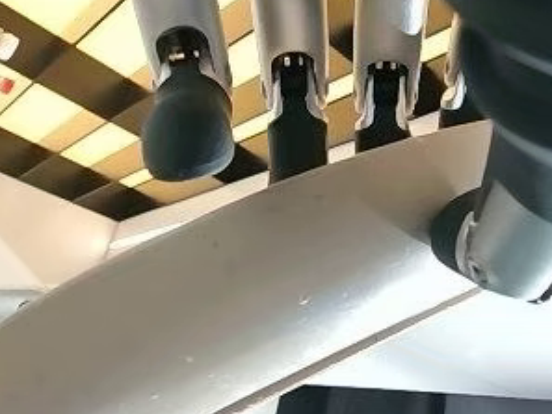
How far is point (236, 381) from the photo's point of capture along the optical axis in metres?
0.137

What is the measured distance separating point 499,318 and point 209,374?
0.757 metres

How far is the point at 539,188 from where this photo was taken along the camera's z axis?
0.074m

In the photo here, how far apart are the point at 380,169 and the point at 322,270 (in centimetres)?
2.7

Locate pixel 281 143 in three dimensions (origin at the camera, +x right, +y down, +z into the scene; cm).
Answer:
(0.2, -1.8, 16.5)

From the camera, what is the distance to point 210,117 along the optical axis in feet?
0.432

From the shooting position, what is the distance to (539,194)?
0.246 feet

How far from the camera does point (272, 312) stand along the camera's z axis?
12.7 centimetres

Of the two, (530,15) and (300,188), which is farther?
(300,188)

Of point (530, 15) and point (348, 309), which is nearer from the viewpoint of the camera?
point (530, 15)

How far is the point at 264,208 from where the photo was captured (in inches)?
5.01

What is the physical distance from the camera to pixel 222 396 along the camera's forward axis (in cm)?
14.0

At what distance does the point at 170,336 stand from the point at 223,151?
0.042 metres

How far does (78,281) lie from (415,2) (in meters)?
0.111

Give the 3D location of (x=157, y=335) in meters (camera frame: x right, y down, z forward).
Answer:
(-0.025, 0.028, 0.128)

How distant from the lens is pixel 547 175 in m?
0.071

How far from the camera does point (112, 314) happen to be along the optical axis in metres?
0.130

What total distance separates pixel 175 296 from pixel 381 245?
0.151 ft

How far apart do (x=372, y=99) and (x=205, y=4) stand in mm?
64

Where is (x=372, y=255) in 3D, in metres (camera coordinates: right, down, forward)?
(0.021, 0.011, 0.125)
